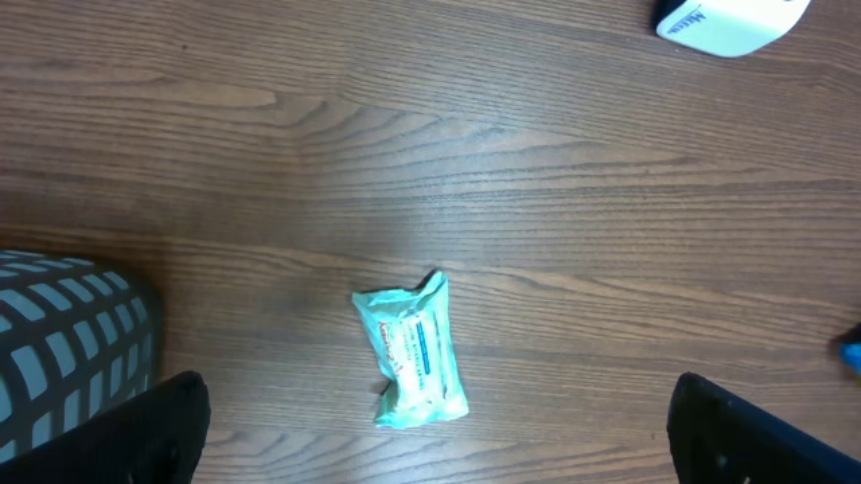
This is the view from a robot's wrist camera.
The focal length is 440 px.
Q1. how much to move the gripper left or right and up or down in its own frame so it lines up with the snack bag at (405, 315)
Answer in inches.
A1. Move the gripper 0.9 inches to the left and 5.2 inches down.

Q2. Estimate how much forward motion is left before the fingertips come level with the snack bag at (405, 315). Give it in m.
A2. Looks like 0.218 meters.

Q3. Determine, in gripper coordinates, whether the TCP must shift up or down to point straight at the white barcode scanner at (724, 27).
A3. Shift up.

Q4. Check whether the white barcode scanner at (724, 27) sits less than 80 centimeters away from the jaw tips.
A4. Yep.

